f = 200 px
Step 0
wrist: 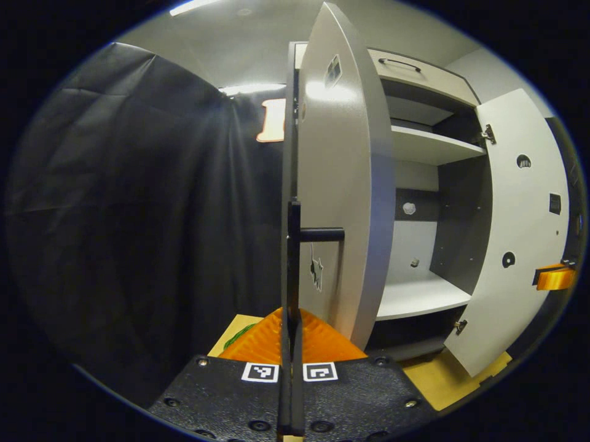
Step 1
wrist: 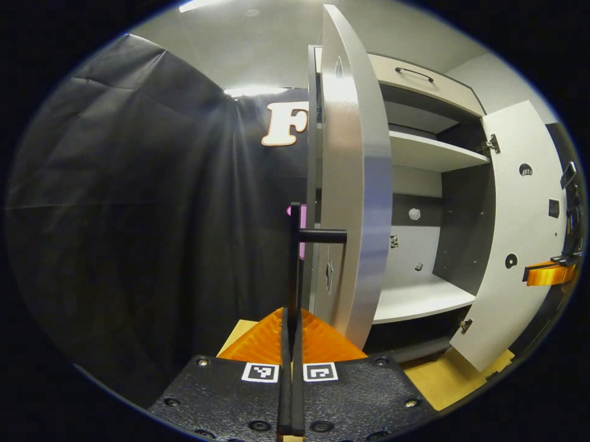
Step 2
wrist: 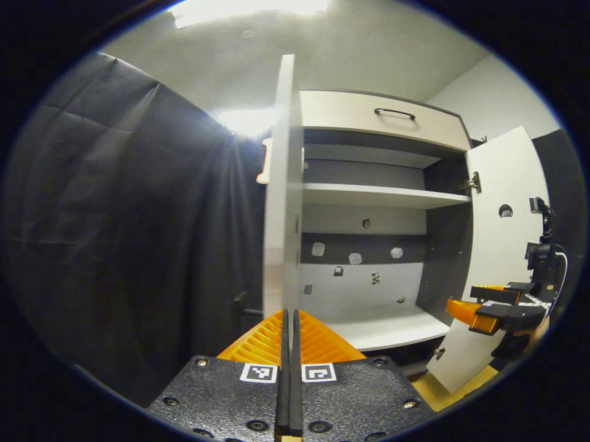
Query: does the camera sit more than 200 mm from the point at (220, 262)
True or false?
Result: True.
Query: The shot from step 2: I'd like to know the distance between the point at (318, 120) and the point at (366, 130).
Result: Roughly 41 mm.
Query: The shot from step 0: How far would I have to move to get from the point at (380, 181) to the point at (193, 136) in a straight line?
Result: Roughly 321 mm.
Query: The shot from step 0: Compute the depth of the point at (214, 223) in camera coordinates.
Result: Roughly 321 mm.
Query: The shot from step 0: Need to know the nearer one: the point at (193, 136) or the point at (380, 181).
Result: The point at (380, 181).
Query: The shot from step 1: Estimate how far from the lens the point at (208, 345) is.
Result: Roughly 282 mm.
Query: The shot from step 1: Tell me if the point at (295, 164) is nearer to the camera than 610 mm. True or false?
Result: True.
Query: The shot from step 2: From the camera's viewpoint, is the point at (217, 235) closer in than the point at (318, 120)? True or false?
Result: False.
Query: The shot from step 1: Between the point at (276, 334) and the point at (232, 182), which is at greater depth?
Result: The point at (232, 182).
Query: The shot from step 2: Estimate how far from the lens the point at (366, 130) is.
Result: Roughly 141 mm.
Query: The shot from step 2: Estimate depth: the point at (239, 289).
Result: Roughly 359 mm.
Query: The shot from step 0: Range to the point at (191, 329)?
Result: Roughly 282 mm.
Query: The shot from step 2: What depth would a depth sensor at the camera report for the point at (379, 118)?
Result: Roughly 141 mm.
